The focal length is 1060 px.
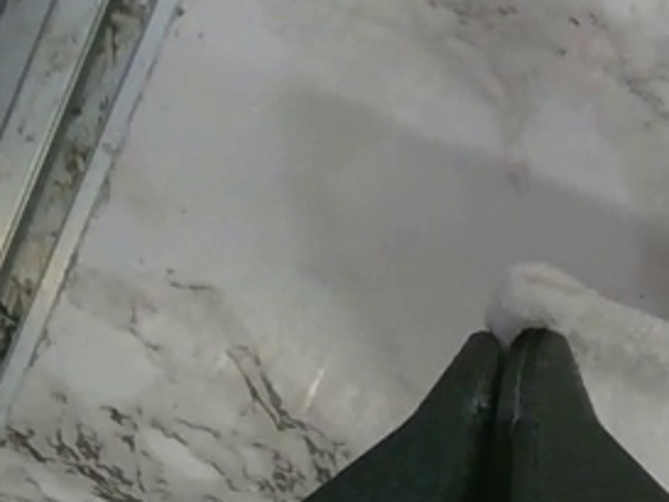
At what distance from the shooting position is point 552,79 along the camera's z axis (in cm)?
20.8

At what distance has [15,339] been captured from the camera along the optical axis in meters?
0.257

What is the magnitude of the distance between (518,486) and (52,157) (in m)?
0.180

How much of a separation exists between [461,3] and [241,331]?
81 millimetres

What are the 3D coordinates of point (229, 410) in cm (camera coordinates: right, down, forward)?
(-2.1, 3.3, 23.4)

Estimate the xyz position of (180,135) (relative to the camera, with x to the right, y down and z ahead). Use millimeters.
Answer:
(-29, -23, 222)

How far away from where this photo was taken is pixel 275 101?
0.715 ft

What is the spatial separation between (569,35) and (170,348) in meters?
0.105

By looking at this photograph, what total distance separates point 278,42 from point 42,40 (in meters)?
0.057

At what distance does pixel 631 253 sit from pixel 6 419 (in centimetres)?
13.6

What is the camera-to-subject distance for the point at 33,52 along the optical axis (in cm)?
24.3

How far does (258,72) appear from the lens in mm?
217

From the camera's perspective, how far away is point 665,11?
0.662 feet

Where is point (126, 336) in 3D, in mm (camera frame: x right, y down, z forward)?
(-41, 18, 234)

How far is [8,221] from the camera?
254mm

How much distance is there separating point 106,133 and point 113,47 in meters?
0.019

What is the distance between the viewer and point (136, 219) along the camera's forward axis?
0.228 meters

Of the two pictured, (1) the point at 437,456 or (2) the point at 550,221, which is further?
(2) the point at 550,221

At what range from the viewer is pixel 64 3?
9.39 inches
